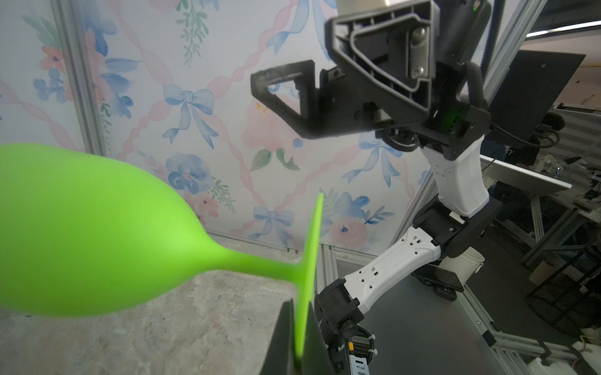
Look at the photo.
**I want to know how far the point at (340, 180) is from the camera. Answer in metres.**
0.66

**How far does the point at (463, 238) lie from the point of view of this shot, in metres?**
0.39

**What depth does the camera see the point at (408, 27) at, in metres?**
0.13

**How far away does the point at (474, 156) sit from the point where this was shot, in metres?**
0.30

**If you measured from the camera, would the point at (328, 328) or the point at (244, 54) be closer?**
point at (328, 328)

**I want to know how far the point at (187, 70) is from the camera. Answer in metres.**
0.55

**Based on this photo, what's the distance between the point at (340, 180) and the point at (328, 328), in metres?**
0.38

